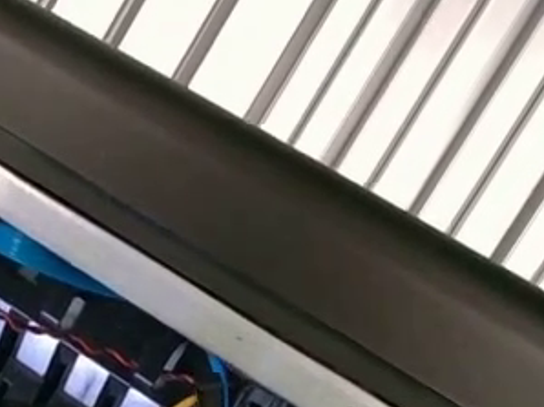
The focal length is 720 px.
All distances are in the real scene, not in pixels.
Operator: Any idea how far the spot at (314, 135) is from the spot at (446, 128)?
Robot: The spot at (314, 135) and the spot at (446, 128) sit about 5.8 cm from each other.
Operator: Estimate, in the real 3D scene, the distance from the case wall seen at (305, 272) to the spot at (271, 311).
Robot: The actual distance between the case wall seen at (305, 272) and the spot at (271, 311) is close to 1.1 cm.
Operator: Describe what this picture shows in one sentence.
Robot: A wide dark band and a pale metallic strip run diagonally across the view, with a white surface crossed by grey bars above them and a dark area with coloured wires below.
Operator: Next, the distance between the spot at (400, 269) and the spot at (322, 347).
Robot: Between the spot at (400, 269) and the spot at (322, 347), the distance is 2.4 cm.
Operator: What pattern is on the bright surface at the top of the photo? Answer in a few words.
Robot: Slanted grey stripes on white
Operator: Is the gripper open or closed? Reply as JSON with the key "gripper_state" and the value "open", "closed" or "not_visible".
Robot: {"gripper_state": "not_visible"}
